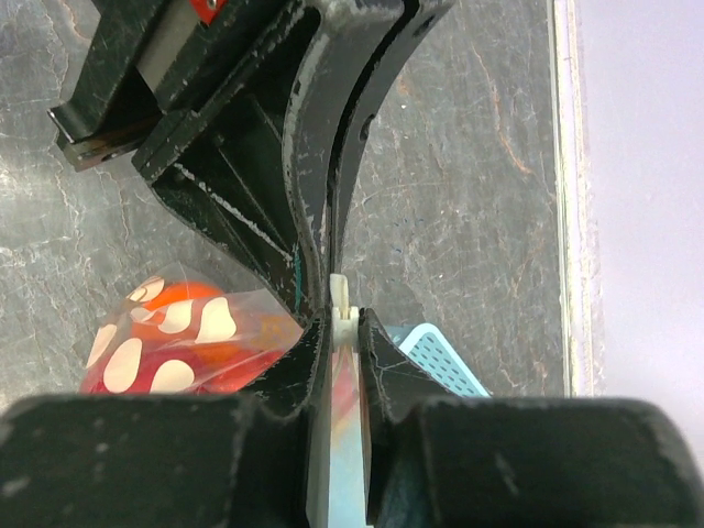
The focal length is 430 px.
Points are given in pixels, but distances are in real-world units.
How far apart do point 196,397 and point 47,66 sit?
0.366 metres

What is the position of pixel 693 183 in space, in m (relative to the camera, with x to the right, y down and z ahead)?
(0.406, -0.098, 0.505)

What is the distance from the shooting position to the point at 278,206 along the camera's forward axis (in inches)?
5.35

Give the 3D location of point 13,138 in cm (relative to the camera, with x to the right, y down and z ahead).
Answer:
(-23.0, -8.7, 29.0)

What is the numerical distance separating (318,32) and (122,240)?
0.299 m

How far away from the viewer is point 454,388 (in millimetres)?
432

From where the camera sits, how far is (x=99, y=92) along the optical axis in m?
0.105

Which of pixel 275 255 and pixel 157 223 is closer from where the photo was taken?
pixel 275 255

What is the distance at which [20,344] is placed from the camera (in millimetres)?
291

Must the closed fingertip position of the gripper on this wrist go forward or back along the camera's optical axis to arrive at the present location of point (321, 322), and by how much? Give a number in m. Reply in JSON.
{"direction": "back", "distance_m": 0.023}

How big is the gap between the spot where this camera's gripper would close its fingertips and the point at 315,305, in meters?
0.012

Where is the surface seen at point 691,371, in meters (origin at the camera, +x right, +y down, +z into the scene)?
(0.415, 0.129, 0.519)

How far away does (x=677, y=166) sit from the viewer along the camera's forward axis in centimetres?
51.8

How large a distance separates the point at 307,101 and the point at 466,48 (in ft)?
1.641

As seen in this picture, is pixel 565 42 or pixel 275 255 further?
pixel 565 42

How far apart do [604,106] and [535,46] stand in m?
0.126

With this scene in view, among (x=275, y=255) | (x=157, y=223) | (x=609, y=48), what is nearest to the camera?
(x=275, y=255)

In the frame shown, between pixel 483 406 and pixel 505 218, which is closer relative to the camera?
pixel 483 406

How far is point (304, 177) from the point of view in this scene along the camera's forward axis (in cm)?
11.4

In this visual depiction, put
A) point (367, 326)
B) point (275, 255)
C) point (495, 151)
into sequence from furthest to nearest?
point (495, 151)
point (275, 255)
point (367, 326)

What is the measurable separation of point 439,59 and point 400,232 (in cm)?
20.9

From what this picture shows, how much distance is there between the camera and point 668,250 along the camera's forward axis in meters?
0.531

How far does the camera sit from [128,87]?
10.6cm

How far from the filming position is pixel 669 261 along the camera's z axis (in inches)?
20.95

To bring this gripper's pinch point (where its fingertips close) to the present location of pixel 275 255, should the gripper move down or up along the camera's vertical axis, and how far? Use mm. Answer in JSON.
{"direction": "up", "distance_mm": 20}

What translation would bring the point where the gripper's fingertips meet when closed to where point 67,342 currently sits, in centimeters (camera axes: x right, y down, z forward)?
(-20.2, 3.8, 15.5)

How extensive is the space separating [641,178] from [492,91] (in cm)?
22.8
